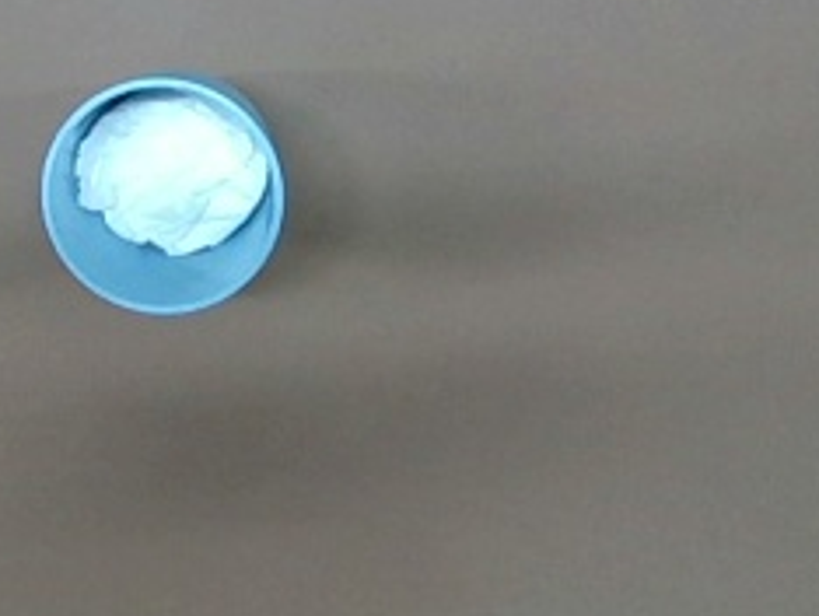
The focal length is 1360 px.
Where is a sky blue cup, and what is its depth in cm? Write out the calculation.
Location: (152, 281)
Opposite edges: (43, 194), (281, 194)
Size in the image = 281 - 43 = 238 px
Actual size: about 8.8 cm
Distance = focal length * actual size / size in the image = 1360 * 8.8 / 238 = 50.3 cm
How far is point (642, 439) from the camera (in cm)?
57.0
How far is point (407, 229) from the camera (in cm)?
55.2
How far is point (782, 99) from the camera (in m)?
0.540
